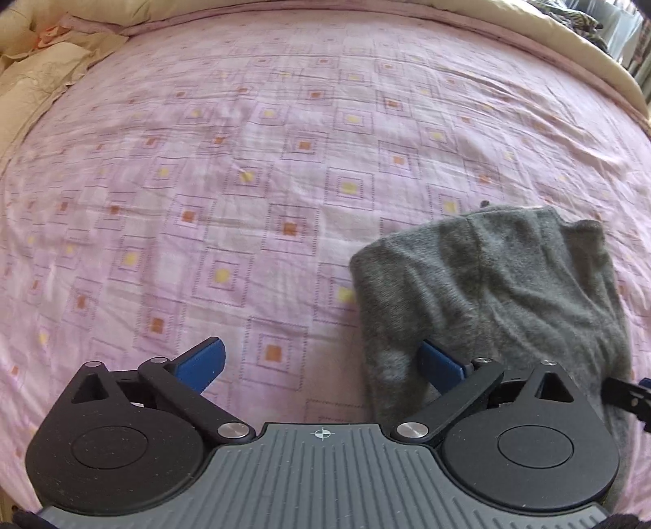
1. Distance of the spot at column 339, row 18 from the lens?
16.1 inches
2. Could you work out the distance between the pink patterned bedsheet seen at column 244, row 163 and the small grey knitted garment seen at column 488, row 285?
8.2 inches
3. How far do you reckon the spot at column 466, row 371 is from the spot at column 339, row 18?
23.2 inches
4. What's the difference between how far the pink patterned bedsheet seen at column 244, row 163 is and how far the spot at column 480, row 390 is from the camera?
6.6 inches
